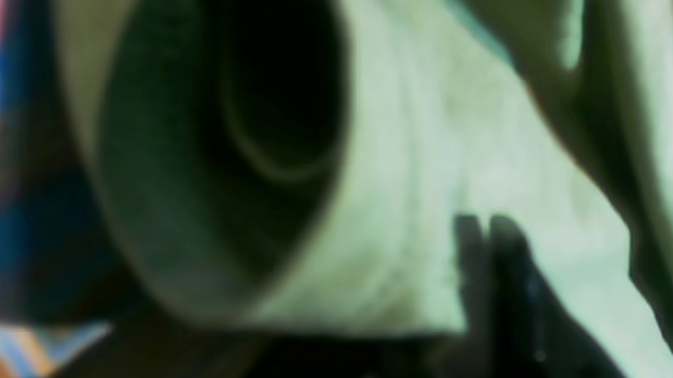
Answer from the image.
Checking: how far is the surface at <378, 372> from my camera right now in cm?
=> 9.0
Measure the surface at <99, 324> to the surface at <110, 59>, straight line. Measure in cm.
=> 3.3
What's the distance between the surface at <179, 28> and the surface at <146, 369> in cm?
=> 4.5
How far from the camera would you say the surface at <112, 59> is in cm?
=> 9.2
